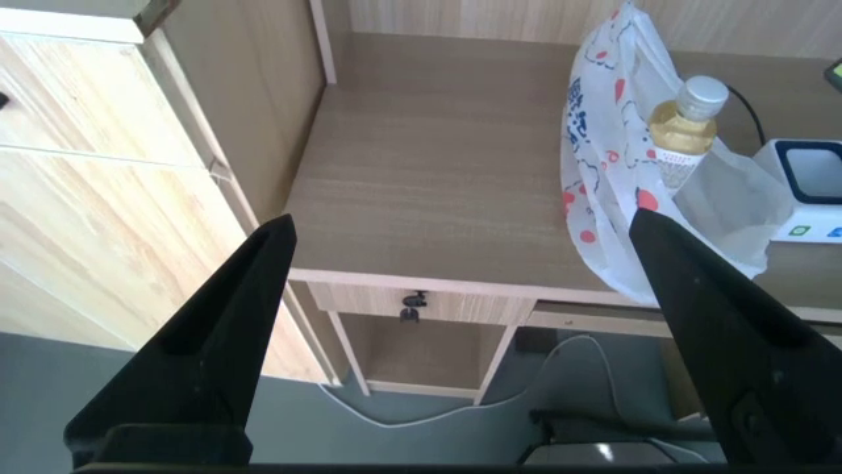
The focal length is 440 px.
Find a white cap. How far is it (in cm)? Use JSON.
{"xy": [703, 92], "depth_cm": 37.6}
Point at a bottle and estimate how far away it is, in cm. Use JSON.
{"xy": [682, 125], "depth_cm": 39.6}
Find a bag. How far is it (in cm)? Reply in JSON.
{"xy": [732, 208], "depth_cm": 47.9}
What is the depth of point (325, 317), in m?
0.82
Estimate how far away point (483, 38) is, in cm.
70.0
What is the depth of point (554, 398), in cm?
104.5
